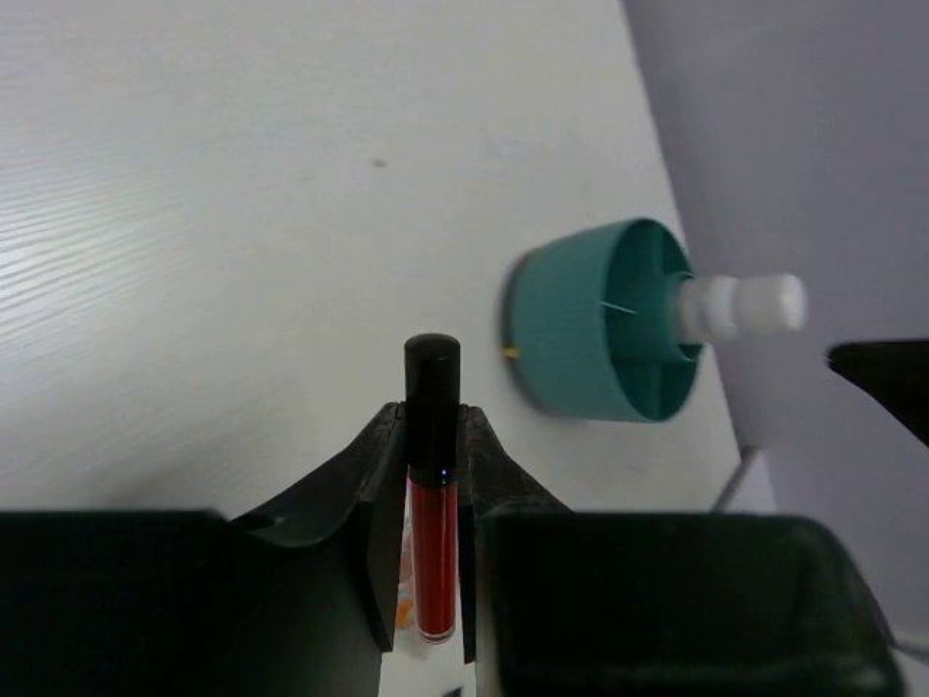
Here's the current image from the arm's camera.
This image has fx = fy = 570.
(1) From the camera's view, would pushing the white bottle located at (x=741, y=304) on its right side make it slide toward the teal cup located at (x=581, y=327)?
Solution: yes
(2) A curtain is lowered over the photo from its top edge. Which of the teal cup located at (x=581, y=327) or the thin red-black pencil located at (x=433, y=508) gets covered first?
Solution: the teal cup
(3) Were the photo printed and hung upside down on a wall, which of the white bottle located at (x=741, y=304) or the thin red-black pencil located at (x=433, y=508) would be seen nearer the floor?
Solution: the white bottle
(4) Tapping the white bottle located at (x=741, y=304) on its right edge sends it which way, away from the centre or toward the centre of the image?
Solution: toward the centre
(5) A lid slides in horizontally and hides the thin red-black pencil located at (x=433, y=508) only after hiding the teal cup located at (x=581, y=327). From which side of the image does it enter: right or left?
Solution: right
